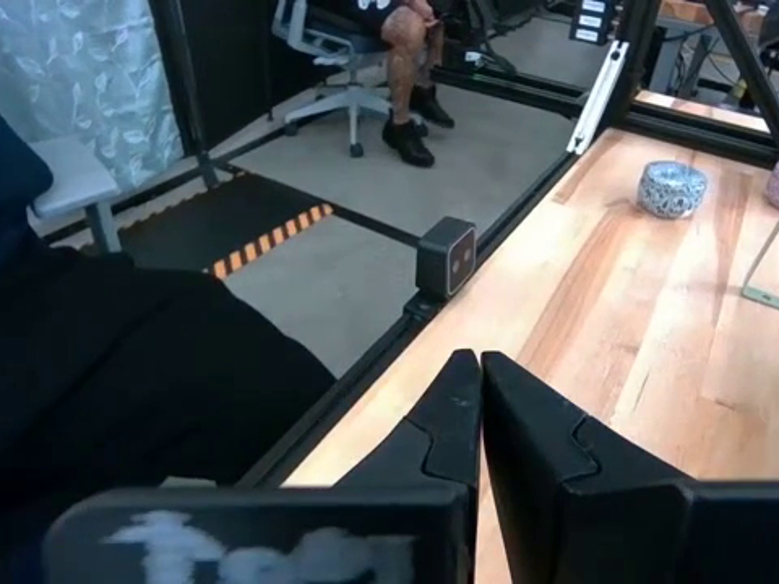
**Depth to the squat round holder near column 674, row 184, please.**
Its depth is about 50.7cm.

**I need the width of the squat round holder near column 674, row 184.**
Looks like 6.0cm.

